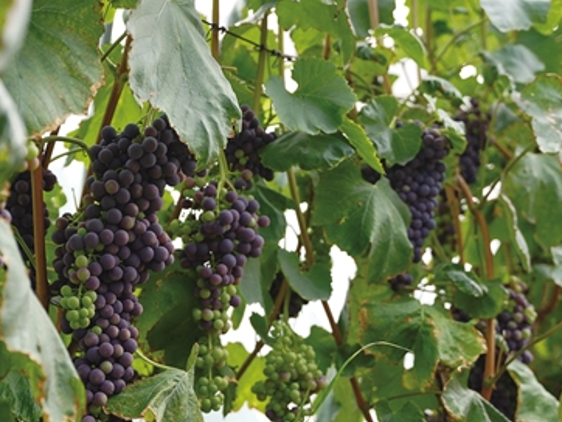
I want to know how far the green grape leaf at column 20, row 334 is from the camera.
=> 24.2 in.
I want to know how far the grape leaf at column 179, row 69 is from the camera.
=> 30.5 in.
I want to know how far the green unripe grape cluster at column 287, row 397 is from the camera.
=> 37.1 in.
